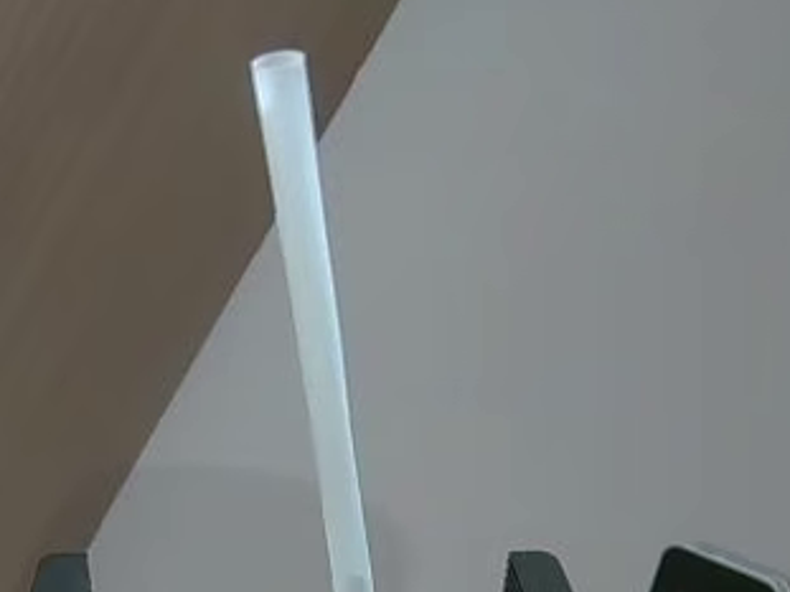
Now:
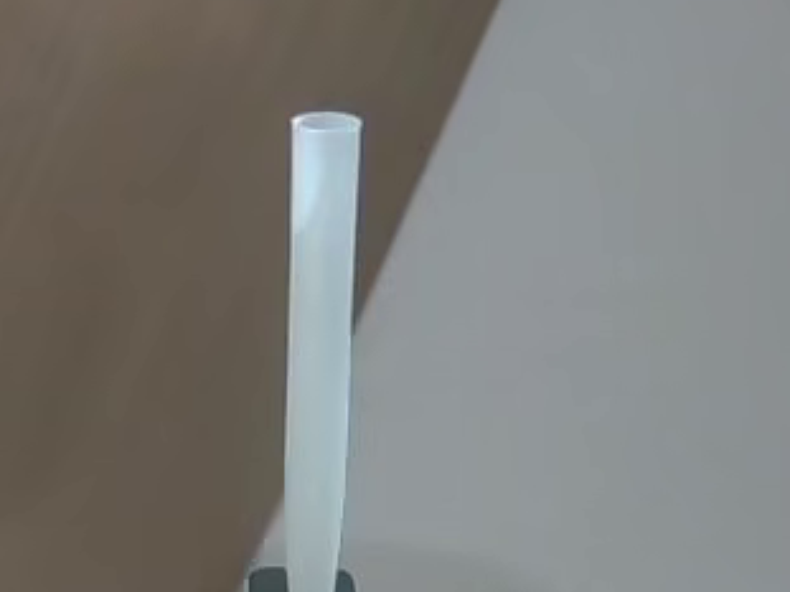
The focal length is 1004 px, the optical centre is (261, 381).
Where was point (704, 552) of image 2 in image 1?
[551, 501]
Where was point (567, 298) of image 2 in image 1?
[453, 255]
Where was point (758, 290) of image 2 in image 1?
[625, 266]
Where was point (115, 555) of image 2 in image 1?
[0, 454]
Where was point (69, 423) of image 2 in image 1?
out of view
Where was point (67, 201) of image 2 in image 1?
out of view
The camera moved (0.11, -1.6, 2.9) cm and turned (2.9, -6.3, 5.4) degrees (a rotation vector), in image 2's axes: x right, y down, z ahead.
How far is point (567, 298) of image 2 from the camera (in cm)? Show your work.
Match in image 1: (453, 255)
Lens distortion: small
With the camera's turn undone = (453, 255) rotated by (-2.9, 6.3, -5.4) degrees = (558, 280)
Shift in y = 280 - 298 = -18 px
Pixels from centre = 280 - 381 = -101 px
Depth = (focal length * move down - pixels from centre * move ahead) / shift = (1004 * (-1.6) - (-101) * 2.9) / (-18) = (-1606.4 - (-292.9)) / (-18) = -1313.5 / (-18) = 73.0 cm
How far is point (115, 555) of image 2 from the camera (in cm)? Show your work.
Match in image 1: (0, 454)
Lens distortion: small
With the camera's turn undone = (0, 454) rotated by (-2.9, 6.3, -5.4) degrees = (124, 522)
Shift in y = 522 - 555 = -33 px
Pixels from centre = 522 - 381 = 141 px
Depth = (focal length * move down - pixels from centre * move ahead) / shift = (1004 * (-1.6) - 141 * 2.9) / (-33) = (-1606.4 - 408.9) / (-33) = -2015.3 / (-33) = 61.1 cm
